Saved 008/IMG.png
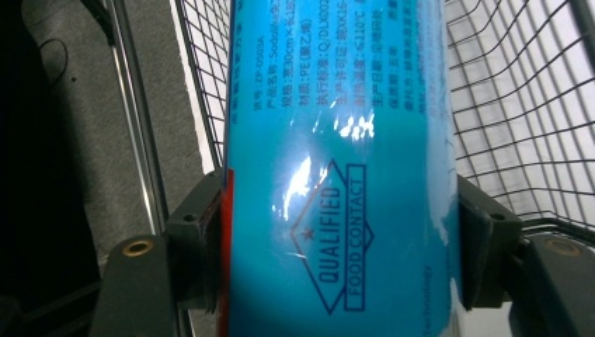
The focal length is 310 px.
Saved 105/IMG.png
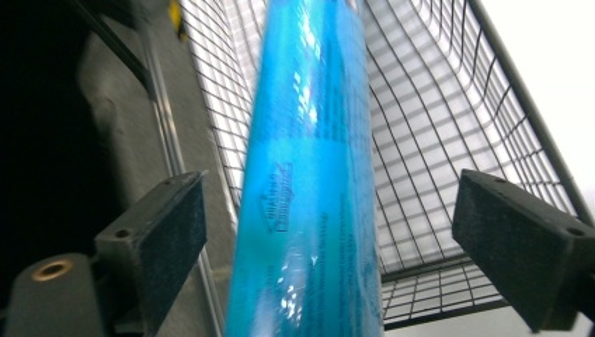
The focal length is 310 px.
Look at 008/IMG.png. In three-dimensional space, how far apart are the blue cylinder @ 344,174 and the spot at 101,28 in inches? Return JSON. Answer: {"estimate_in": 52}
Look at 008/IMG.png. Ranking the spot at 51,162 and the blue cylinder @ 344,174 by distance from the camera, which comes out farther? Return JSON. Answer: {"estimate": "spot at 51,162"}
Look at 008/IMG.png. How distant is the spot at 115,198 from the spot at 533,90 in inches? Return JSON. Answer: {"estimate_in": 48}
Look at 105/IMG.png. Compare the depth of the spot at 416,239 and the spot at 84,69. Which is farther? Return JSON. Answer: {"estimate": "spot at 84,69"}
